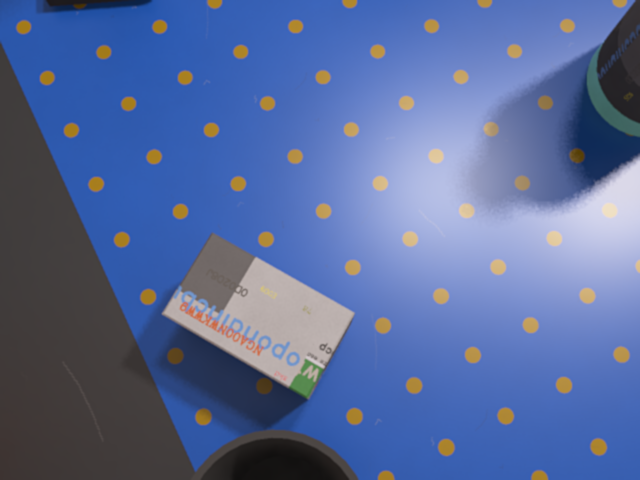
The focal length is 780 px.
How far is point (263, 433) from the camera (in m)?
0.298
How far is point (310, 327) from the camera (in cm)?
32.7
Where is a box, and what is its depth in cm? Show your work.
Location: (259, 315)
Opposite edges: (187, 272), (332, 356)
Span in pixels = sqrt((332 - 187)^2 + (356 - 272)^2) = 168 px
Physical span ≈ 7.1 cm
Distance = focal length * physical span / span in pixels = 780 * 7.1 / 168 = 33.0 cm
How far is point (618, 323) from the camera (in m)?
0.382
